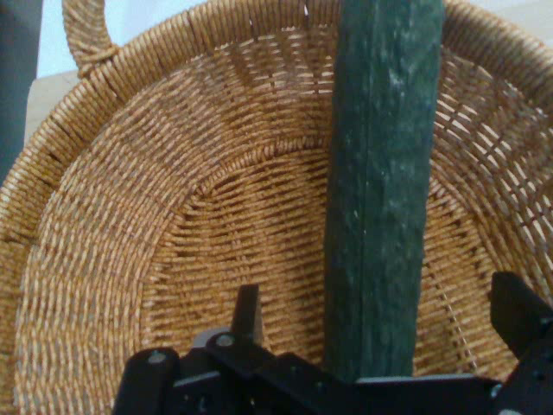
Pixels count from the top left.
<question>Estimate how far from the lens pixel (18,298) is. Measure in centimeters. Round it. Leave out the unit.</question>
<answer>23</answer>
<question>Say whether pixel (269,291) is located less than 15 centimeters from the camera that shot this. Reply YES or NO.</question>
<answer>NO</answer>
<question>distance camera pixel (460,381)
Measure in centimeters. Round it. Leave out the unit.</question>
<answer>11</answer>
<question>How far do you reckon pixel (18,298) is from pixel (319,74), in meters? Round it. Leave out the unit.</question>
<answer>0.17</answer>
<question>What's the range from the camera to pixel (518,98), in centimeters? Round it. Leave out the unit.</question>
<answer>21</answer>
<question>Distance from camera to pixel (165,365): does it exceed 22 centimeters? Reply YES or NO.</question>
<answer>NO</answer>
